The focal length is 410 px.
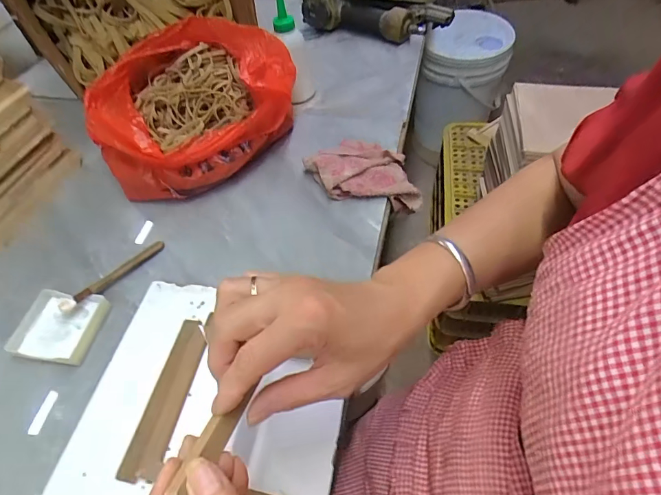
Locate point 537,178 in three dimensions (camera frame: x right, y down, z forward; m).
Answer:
(0.171, -0.057, 0.339)

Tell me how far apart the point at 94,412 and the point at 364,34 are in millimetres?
712

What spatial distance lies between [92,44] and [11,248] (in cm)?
29.1

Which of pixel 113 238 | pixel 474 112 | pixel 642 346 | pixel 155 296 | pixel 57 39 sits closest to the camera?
pixel 642 346

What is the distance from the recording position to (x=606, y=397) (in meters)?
0.166

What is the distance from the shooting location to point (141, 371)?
386 mm

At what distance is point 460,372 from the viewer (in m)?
0.394

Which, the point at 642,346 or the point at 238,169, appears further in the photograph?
the point at 238,169

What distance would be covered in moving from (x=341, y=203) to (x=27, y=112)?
0.392 metres

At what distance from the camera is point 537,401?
207 millimetres

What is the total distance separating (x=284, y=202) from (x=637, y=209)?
1.213 feet

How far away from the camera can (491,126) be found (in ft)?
3.560

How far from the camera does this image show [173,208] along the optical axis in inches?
20.36

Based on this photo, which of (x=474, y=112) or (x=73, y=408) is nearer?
(x=73, y=408)

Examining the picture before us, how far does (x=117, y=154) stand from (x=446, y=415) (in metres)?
0.461

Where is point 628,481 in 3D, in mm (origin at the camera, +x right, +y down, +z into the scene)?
(104, 82, 144)

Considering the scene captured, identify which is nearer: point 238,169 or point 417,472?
point 417,472

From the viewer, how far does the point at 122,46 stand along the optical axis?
563mm

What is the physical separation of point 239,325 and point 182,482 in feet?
0.280

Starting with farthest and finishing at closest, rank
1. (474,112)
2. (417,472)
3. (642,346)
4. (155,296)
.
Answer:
(474,112) → (155,296) → (417,472) → (642,346)

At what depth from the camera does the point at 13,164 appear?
1.607ft

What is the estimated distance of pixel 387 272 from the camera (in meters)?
0.301

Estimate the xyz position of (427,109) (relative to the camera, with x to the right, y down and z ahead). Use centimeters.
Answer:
(30.1, -42.8, 126.8)
